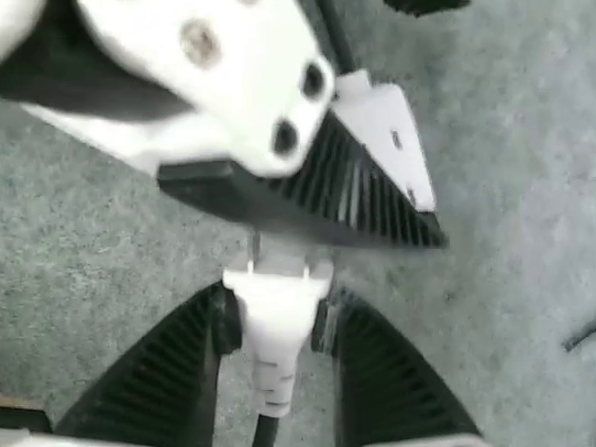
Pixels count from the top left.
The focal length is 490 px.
Query: distance from camera to the spot at pixel (269, 111)? Give it in cm. Tell me briefly.
Result: I'd estimate 6.6cm.
Query: I wonder if the socket at pixel (388, 131) is further away from the camera than the white two-prong plug at pixel (274, 329). Reply YES or NO.
Result: YES
Query: Estimate the real-world distance between the white two-prong plug at pixel (274, 329) and the socket at pixel (388, 131). Give it in cm. Tell me briefly.
Result: My estimate is 8.7cm.
Query: How far apart are the spot at pixel (238, 393) and the spot at pixel (22, 326) in real space, point to point? Give it in cm. Tell me briefly.
Result: approx 8.5cm
